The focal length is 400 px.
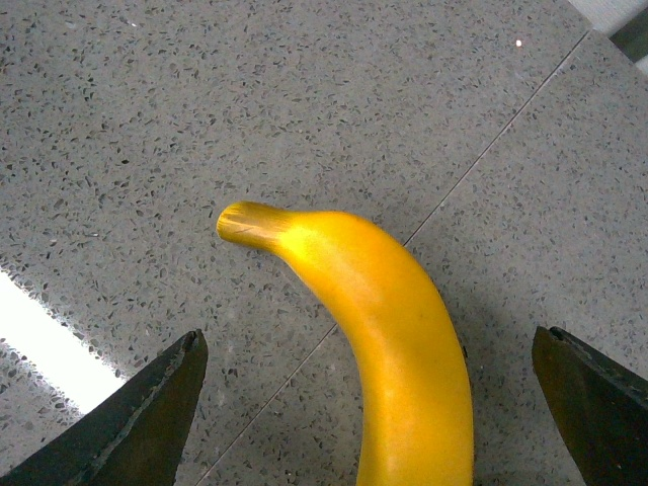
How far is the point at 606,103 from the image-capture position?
21.9 cm

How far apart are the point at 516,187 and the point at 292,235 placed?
0.120m

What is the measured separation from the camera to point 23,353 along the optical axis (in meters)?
0.142

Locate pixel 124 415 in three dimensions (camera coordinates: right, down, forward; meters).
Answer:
(-0.035, 0.030, 0.070)

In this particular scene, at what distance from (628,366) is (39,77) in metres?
0.289

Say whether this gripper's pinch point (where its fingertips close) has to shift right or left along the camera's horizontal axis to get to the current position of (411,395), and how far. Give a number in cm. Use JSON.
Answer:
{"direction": "right", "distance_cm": 2.0}

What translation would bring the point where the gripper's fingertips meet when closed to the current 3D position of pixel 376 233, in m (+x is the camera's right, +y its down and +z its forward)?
(0.010, -0.028, 0.044)

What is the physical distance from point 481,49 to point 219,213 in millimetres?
161

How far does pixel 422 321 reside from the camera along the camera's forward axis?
0.441 feet

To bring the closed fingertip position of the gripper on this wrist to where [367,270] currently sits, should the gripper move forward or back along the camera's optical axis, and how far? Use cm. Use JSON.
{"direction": "forward", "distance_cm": 3.7}

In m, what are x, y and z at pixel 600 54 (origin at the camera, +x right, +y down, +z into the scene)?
(0.156, -0.110, 0.226)

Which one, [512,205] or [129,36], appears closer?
[129,36]

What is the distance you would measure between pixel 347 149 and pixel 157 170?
82mm

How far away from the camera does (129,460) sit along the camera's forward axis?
0.069 metres

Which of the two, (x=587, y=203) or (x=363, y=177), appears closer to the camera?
(x=363, y=177)

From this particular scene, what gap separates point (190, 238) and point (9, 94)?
0.303ft

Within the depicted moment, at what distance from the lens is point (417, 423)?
127 mm

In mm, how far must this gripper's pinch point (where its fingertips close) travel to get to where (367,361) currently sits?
38

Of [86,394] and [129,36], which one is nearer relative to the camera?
[86,394]

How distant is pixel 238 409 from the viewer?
151 mm

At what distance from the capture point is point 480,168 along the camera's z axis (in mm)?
195

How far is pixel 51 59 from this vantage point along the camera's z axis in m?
0.166

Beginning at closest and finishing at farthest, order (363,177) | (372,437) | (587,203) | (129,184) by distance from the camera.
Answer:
(372,437) → (129,184) → (363,177) → (587,203)

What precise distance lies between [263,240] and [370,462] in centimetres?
8.5

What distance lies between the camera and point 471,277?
182mm

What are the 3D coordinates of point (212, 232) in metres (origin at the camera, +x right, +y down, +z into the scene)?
(-0.046, -0.006, 0.163)

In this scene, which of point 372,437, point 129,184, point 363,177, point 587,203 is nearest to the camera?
point 372,437
